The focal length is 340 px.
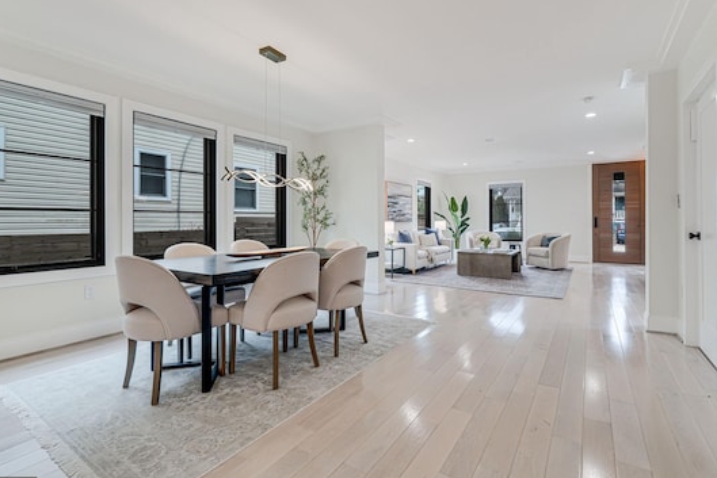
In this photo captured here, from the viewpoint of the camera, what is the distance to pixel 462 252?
653 centimetres

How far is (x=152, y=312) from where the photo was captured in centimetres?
220

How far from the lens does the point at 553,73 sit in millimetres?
3269

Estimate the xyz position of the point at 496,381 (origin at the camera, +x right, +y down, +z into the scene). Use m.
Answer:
(0.94, 0.95, 2.33)

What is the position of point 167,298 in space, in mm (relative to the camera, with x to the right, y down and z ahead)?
(-1138, 348, 2167)

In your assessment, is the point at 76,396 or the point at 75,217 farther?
the point at 75,217

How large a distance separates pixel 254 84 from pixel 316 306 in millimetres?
2590

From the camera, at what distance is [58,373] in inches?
103

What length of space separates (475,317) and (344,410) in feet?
7.44

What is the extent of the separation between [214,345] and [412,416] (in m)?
2.03

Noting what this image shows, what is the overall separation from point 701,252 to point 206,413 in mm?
3829

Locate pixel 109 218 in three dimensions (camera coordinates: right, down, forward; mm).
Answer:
(-2349, -209, 3405)

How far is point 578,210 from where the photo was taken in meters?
8.32

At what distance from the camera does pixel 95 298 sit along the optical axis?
338cm

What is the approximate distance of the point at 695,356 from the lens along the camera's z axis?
2.61 meters

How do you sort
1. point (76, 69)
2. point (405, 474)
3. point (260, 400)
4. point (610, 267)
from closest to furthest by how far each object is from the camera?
point (405, 474)
point (260, 400)
point (76, 69)
point (610, 267)

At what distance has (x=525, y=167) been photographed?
890 cm

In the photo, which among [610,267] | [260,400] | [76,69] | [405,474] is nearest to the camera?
[405,474]

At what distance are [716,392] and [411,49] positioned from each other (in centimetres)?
323

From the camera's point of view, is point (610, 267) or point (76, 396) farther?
point (610, 267)

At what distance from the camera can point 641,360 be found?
8.44 ft

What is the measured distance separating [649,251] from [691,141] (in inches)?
41.4

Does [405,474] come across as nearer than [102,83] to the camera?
Yes
